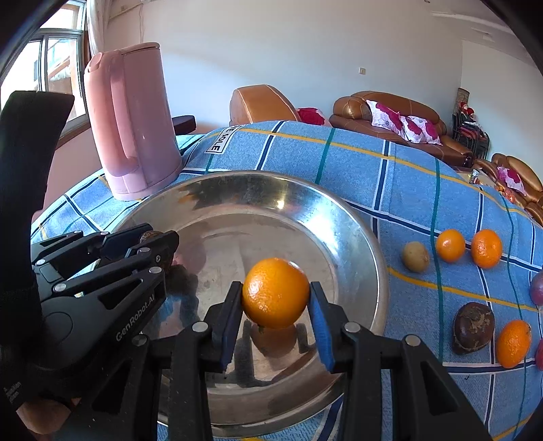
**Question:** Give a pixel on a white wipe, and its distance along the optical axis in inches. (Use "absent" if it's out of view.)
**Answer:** absent

**Question:** If you stretched a string from the spot at (211, 154) straight to the spot at (133, 384), how long would it be (inches)?
**Answer:** 11.7 inches

**Question:** I want to know how far the orange at (276, 293) is from the camera. In inches, please. (Use "absent" if it's out of view.)
**Answer:** 3.9 inches

**Question:** Where in the image do you see a steel bowl, and how far from the camera (in inches)? (Use "absent" if it's out of view.)
**Answer:** (356, 233), 6.2 inches

**Question:** i need the depth for the pink kettle
In inches, please. (Use "absent" if it's out of view.)
**Answer:** 7.3 inches

